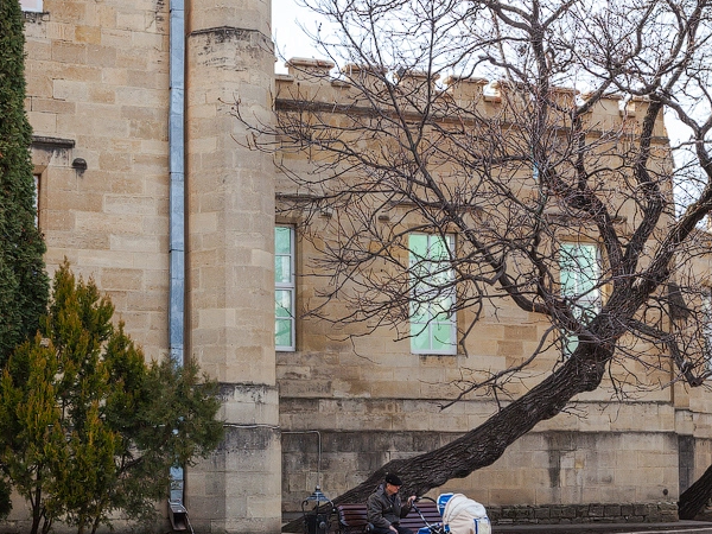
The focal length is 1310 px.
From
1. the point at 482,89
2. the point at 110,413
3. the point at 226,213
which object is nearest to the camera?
the point at 110,413

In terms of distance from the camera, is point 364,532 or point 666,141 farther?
point 666,141

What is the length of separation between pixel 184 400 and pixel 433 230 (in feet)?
26.1

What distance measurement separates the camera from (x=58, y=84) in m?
20.0

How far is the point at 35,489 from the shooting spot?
614 inches

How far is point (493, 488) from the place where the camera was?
23.4 metres

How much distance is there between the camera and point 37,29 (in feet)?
65.5

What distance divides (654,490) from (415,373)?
5.42m

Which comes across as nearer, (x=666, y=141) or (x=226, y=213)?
(x=226, y=213)

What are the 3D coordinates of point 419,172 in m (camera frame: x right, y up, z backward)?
(0.99, 1.47, -20.41)

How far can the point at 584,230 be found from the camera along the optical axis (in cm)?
2357

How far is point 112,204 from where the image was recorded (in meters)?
20.0

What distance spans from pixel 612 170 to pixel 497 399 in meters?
5.24

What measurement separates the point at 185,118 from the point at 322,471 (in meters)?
6.38

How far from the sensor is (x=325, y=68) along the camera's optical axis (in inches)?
898

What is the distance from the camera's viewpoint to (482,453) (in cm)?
2062

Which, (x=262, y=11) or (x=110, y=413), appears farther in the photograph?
(x=262, y=11)

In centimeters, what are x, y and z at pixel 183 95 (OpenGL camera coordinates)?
(-267, 266, -2045)

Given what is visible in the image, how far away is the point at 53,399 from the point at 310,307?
301 inches

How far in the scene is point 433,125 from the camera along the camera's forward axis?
19218 mm

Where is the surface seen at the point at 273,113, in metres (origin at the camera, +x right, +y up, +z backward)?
(-1.30, 2.43, -20.77)

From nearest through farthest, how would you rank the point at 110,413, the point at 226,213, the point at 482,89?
the point at 110,413 < the point at 226,213 < the point at 482,89

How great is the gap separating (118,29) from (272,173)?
3.28 meters
